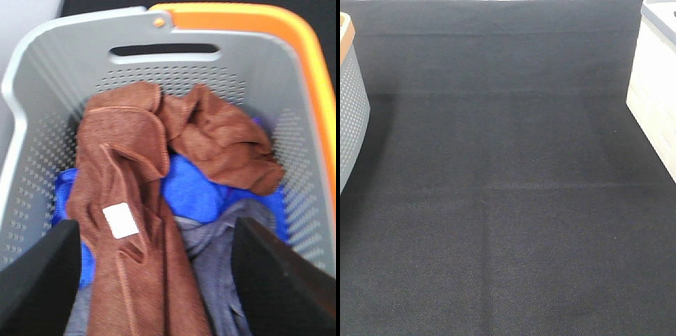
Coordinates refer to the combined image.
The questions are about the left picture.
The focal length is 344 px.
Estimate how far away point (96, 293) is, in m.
0.301
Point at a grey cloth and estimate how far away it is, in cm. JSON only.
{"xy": [215, 244], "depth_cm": 33.7}
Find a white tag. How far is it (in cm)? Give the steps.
Pixel: (120, 220)
Edges: (113, 205), (127, 236)
Size in pixels = √((127 − 113)² + (236 − 205)²) = 34 px
Real size ≈ 2.8 cm
Depth = focal length × real size ÷ size in pixels = 344 × 2.8 ÷ 34 = 28.3 cm
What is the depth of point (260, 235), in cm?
10.2
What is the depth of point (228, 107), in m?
0.391
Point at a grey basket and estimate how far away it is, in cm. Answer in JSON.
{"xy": [16, 112], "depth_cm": 31.2}
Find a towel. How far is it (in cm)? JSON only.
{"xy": [120, 176], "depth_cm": 26.6}
